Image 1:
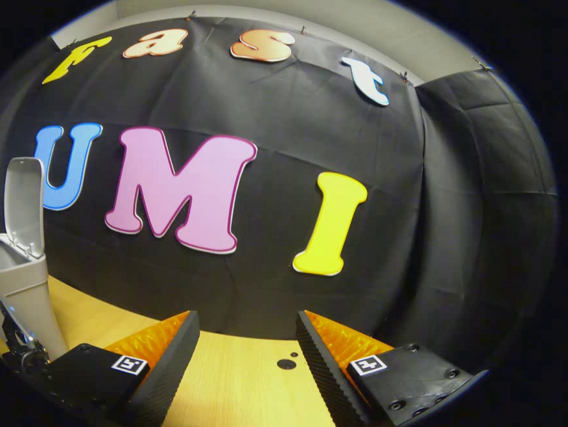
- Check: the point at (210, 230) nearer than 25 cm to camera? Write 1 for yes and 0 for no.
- 0
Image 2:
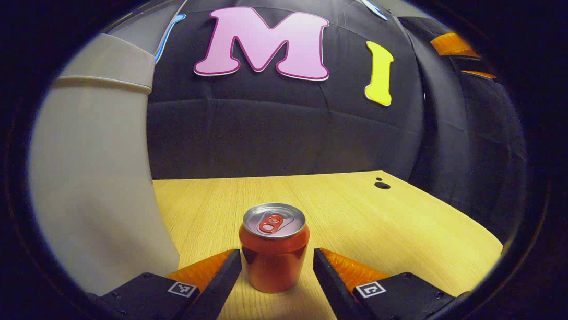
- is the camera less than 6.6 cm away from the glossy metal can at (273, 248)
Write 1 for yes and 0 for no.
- 0
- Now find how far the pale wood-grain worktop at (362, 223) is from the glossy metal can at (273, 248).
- 25.7 cm
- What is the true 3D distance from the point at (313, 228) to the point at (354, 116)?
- 42.2 cm
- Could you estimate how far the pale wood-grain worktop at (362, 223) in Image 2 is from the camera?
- 29.4 cm
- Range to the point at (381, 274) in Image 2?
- 7.1 cm
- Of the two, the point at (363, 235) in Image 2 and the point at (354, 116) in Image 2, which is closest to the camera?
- the point at (363, 235) in Image 2
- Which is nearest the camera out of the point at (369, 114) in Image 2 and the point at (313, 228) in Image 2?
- the point at (313, 228) in Image 2
